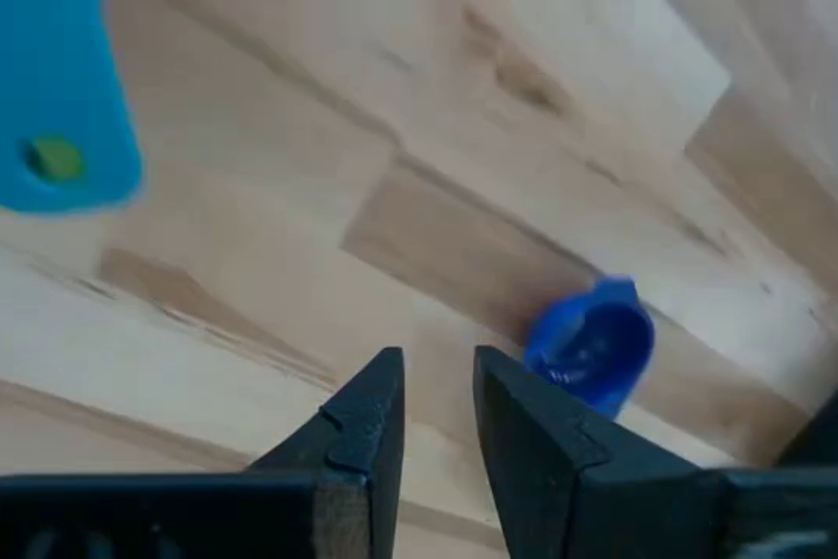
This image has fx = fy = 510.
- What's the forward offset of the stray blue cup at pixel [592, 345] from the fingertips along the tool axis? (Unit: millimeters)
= 96
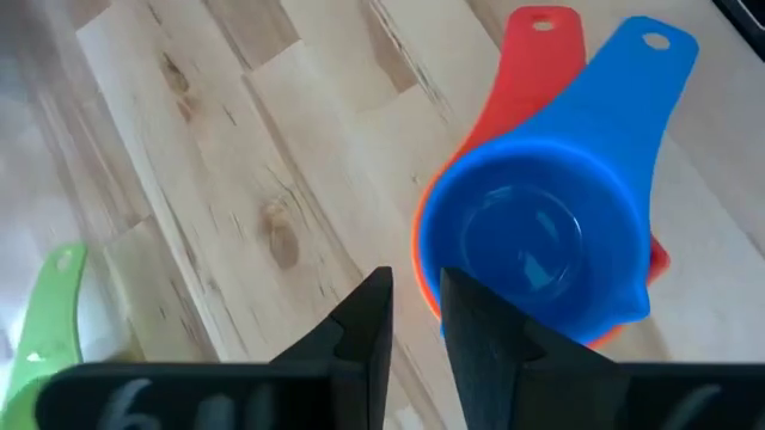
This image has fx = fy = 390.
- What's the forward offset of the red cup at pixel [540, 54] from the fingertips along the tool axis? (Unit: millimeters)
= 66
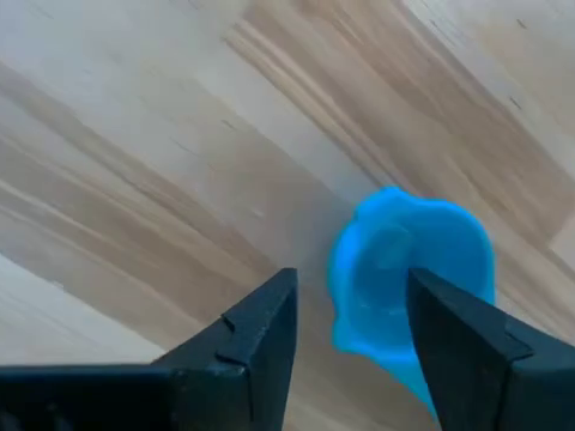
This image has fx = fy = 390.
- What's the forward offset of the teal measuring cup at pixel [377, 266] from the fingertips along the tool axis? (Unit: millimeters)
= 42
